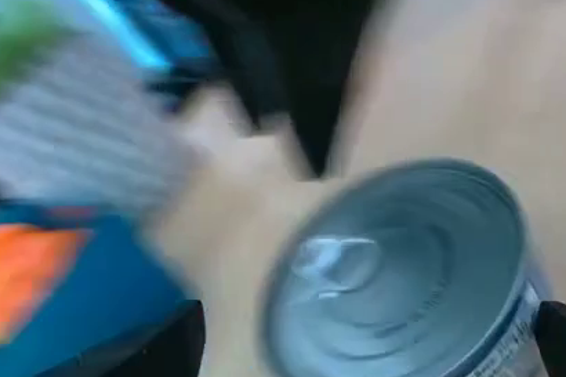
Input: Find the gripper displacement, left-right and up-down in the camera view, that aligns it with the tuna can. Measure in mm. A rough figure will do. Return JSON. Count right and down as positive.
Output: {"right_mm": 14, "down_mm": -2}
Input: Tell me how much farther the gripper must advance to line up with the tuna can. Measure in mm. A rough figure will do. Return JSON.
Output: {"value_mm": 14}
